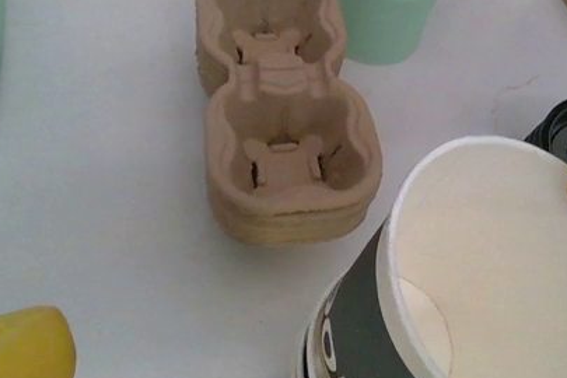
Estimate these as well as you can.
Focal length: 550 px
Distance from the jaw tips to the takeout coffee cup at x=473, y=322 along the approach axis, in cm? Leave out the unit.
9.5

Which direction, left or right, aligns the end effector with the takeout coffee cup at x=473, y=322?
right

